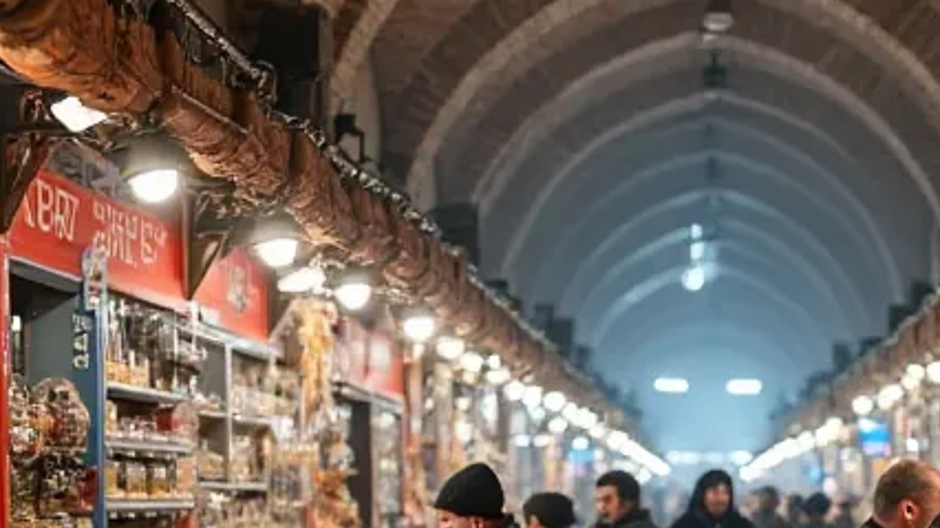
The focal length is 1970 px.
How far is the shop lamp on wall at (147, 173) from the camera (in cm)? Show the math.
Endpoints: (152, 129), (152, 208)
True size ≈ 31.3 cm
Apparent size = 208 - 129 = 79 px
Distance = focal length · true size / apparent size = 1970 · 31.3 / 79 = 780.5 cm
